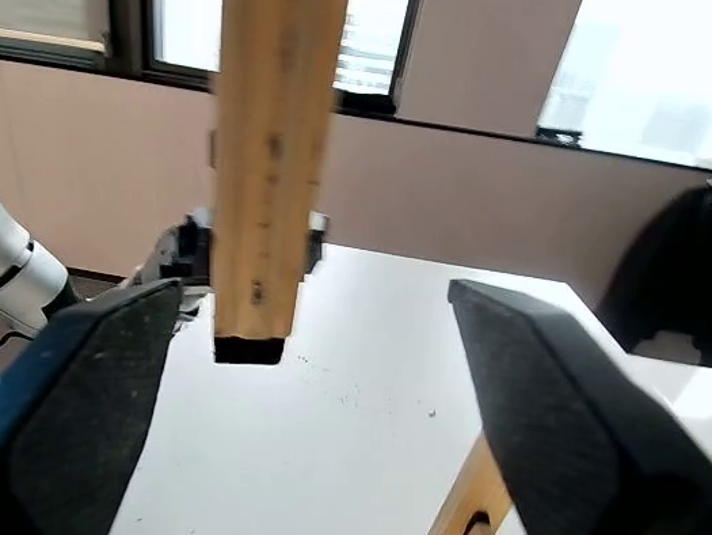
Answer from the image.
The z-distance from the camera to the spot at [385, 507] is 42.9 cm.
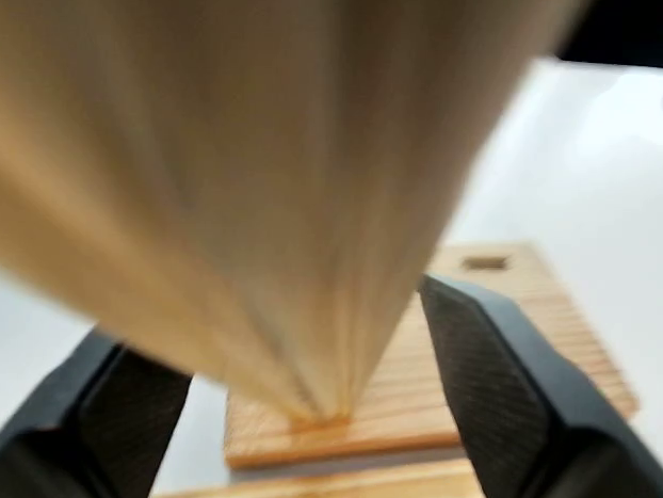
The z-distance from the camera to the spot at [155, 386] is 6.4 cm.
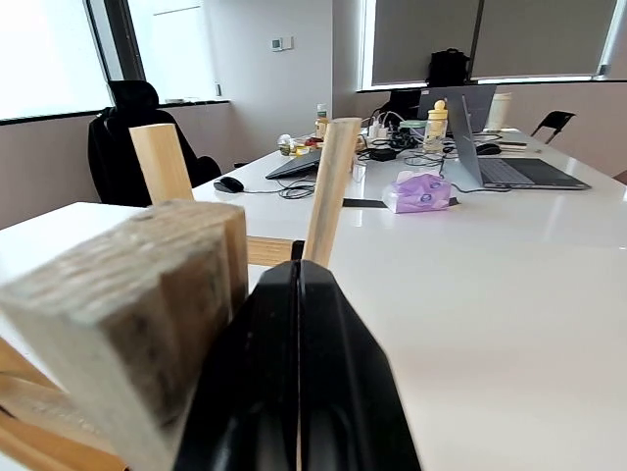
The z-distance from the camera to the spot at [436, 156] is 109.8 cm.
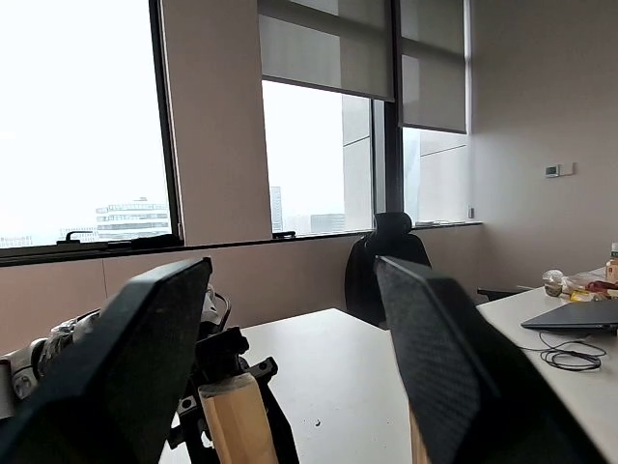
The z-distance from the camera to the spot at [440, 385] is 6.4 cm.
